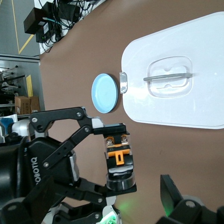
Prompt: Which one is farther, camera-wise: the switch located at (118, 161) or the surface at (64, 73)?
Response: The surface at (64, 73)

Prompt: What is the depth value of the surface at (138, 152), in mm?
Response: 730 millimetres

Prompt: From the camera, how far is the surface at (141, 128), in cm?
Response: 70.8 centimetres

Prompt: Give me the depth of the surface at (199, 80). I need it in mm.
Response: 383 millimetres

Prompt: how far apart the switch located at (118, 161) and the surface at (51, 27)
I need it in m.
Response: 1.187 metres

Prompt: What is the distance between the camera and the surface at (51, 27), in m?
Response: 1.154 metres

